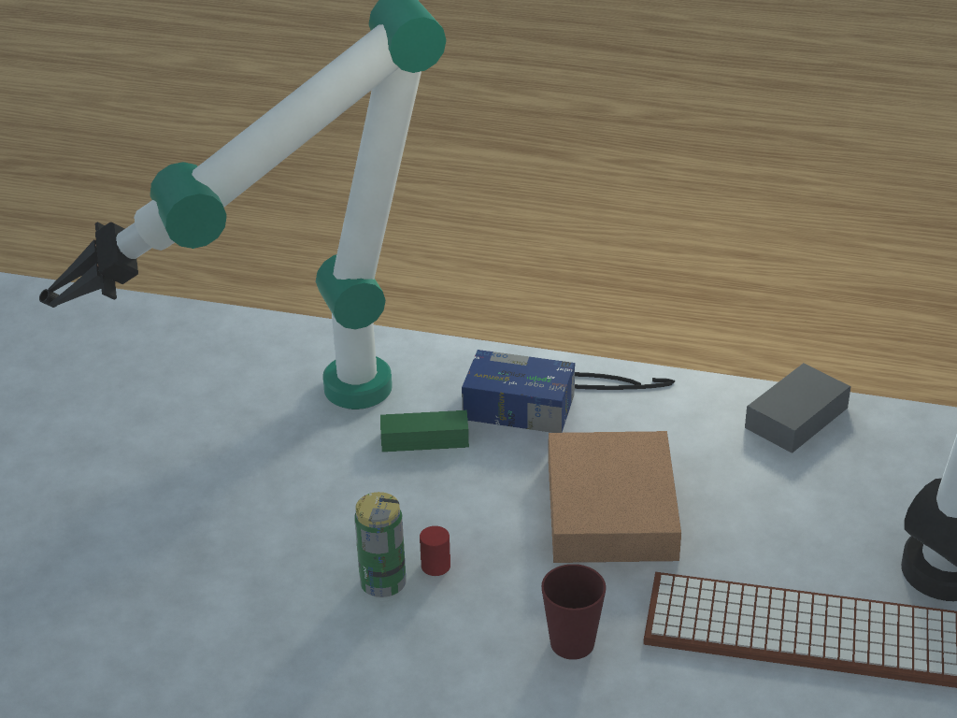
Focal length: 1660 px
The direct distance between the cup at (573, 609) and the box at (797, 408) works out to 0.6 meters.
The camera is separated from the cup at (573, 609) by 2.1 meters.
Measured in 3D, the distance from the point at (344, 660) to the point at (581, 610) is 0.3 meters.
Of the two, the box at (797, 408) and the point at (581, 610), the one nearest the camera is the point at (581, 610).
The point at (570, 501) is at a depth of 2.4 meters.
